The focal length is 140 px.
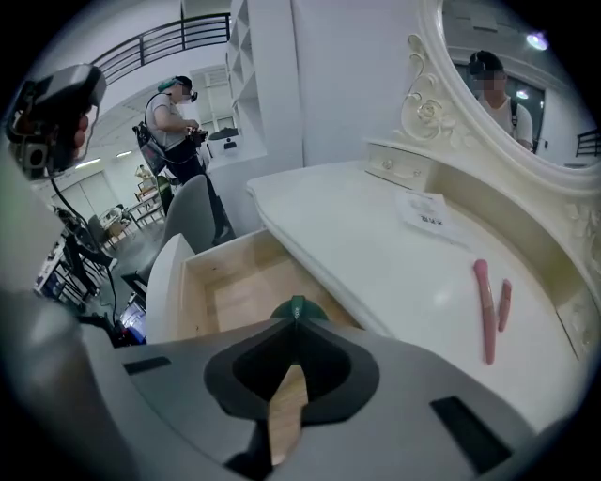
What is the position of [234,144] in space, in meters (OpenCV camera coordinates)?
(-0.854, -1.396, 1.577)

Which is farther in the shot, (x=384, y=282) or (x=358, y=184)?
(x=358, y=184)

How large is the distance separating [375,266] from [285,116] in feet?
3.14

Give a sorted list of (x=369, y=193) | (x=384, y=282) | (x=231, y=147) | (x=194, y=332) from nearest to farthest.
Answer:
1. (x=384, y=282)
2. (x=194, y=332)
3. (x=369, y=193)
4. (x=231, y=147)

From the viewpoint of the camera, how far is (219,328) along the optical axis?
20.6cm

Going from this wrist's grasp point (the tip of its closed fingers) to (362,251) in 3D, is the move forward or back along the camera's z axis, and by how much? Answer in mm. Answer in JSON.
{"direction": "forward", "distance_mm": 27}

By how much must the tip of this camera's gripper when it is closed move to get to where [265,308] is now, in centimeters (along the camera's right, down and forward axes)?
(-4.9, 5.4, 12.6)

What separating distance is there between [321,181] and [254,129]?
53.45 inches

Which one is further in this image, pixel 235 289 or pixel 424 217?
pixel 235 289

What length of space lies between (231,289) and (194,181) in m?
0.38

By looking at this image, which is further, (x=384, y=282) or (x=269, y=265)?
(x=269, y=265)

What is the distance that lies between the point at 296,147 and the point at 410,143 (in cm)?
71.3

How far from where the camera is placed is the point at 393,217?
0.18 m

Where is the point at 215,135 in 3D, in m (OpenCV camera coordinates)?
(-1.109, -1.512, 1.468)

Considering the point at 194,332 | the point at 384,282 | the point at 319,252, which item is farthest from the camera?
the point at 194,332

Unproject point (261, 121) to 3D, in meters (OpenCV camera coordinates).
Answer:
(-0.204, -0.712, 0.636)

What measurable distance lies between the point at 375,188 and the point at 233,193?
80.9 centimetres

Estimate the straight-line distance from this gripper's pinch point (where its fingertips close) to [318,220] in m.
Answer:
0.12

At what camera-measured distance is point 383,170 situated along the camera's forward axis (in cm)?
28.2

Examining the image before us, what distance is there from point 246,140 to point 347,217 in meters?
1.50

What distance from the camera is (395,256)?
0.408 ft

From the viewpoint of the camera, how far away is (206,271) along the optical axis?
0.26 meters

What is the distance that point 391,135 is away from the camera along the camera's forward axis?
312 mm

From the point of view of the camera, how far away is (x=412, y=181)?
240mm

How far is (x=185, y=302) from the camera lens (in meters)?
0.17

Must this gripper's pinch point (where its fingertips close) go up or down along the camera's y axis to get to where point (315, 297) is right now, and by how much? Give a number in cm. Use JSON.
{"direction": "down", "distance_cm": 3.5}

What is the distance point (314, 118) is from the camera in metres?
0.62
